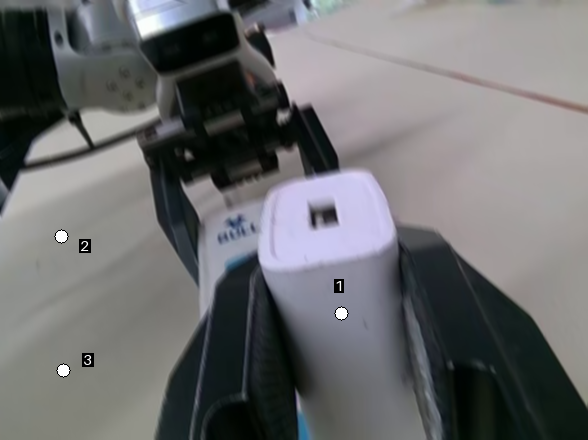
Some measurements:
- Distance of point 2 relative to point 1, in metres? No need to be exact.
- I get 0.33 metres.
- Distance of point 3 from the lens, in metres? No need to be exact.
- Roughly 0.23 metres.
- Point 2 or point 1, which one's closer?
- Closer: point 1
